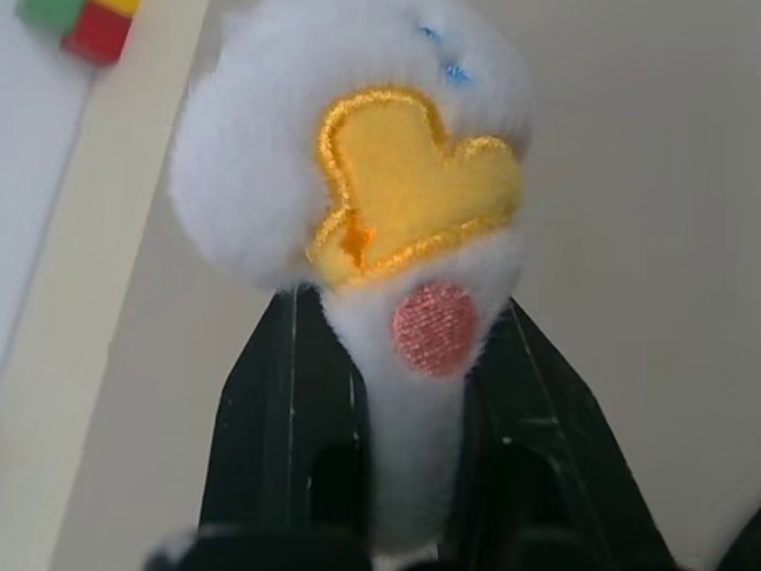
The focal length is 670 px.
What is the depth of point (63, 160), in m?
0.66
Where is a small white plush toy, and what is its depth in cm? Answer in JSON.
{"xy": [357, 155], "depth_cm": 6.8}
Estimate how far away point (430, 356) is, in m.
0.06
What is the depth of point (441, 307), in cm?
6.4
